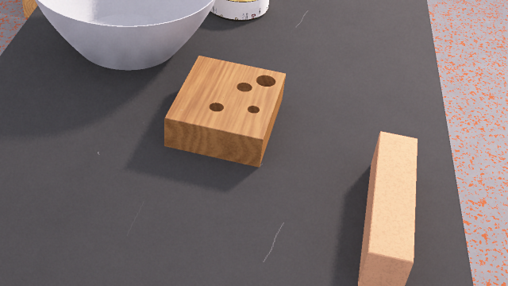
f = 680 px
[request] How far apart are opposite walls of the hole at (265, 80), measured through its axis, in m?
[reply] Around 0.021 meters.
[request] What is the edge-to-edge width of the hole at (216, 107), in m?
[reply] Around 0.015 meters.
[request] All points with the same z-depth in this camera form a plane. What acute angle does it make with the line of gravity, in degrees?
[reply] Around 40 degrees.
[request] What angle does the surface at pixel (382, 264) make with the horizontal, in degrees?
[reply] Around 90 degrees.
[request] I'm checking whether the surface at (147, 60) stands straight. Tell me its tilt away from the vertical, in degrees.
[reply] Around 34 degrees.
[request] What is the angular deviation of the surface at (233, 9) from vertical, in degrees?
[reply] Around 0 degrees.
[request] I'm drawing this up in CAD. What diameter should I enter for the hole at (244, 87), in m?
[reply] Around 0.016 meters.
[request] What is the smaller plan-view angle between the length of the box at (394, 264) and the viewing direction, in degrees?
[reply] Around 7 degrees.
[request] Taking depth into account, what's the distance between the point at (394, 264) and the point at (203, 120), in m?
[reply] Around 0.231 meters.
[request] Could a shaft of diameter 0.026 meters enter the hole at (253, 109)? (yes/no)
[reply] No.
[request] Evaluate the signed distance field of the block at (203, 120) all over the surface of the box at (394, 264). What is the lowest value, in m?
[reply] Around 0.107 meters.
